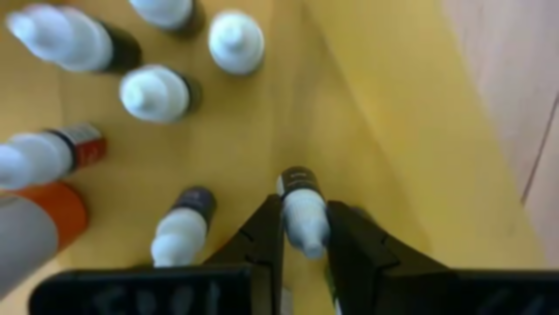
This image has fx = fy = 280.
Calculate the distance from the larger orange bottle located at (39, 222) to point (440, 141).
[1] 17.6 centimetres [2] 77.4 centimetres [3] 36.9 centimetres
[1]
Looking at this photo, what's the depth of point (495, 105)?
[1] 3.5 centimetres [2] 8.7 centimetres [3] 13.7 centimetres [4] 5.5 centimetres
[3]
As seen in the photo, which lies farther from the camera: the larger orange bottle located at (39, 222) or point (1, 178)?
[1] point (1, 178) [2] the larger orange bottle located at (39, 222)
[2]
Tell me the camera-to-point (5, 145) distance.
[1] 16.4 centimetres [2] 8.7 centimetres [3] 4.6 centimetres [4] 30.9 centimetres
[2]
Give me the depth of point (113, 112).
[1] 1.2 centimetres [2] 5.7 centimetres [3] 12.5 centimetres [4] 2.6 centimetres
[3]
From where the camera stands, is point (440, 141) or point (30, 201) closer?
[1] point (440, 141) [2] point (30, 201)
[2]
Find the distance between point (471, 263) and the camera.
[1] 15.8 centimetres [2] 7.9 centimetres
[1]
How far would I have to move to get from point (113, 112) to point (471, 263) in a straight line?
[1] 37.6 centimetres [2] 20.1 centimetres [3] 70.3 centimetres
[2]
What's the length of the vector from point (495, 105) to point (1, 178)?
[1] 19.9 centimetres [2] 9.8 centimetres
[1]
